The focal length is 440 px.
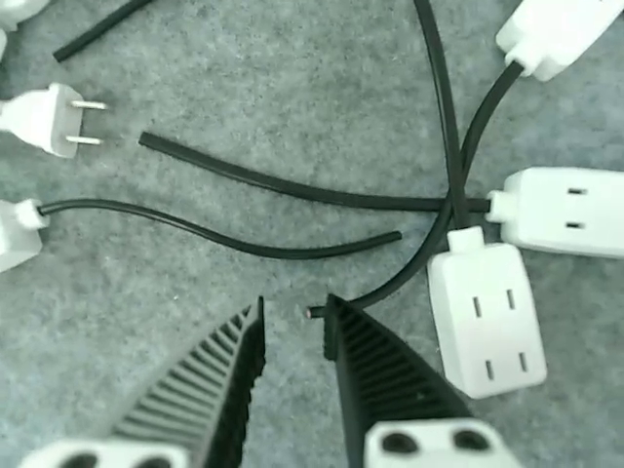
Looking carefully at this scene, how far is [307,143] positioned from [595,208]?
10.5 cm

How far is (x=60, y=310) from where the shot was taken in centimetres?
16.1

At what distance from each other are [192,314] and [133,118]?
0.078 m

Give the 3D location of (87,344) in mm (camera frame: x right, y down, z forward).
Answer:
(-82, 40, 161)

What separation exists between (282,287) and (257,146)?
0.055 m

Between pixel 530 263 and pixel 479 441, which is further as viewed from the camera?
pixel 530 263

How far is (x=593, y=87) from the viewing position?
0.587 feet

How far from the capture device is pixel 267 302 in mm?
166

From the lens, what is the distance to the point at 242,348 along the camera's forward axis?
0.339ft

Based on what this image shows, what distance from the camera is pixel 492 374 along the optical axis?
0.483 feet

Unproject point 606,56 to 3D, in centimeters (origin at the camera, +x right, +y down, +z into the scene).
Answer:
(12.2, -7.3, 18.1)

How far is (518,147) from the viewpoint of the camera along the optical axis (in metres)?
0.175

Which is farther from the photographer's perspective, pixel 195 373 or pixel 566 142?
pixel 566 142

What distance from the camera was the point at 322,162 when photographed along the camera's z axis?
0.562ft

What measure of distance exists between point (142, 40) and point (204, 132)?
4.3 cm

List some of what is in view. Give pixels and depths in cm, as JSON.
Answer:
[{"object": "white two-prong plug", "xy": [43, 120], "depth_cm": 15.3}, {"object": "outlet socket", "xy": [486, 313], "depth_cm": 14.8}]

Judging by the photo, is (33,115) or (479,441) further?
(33,115)

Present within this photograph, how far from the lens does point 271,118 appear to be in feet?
0.563
